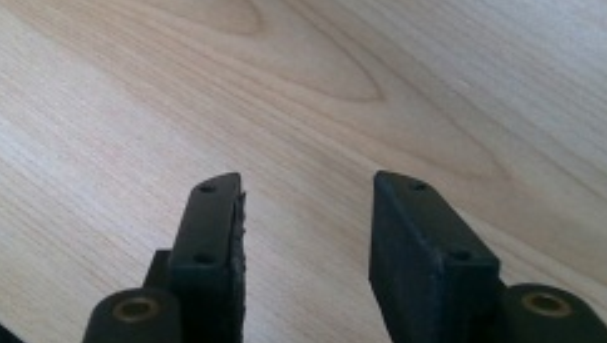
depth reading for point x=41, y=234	16.2 centimetres.
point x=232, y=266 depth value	7.7 centimetres.
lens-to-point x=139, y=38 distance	16.1 centimetres.
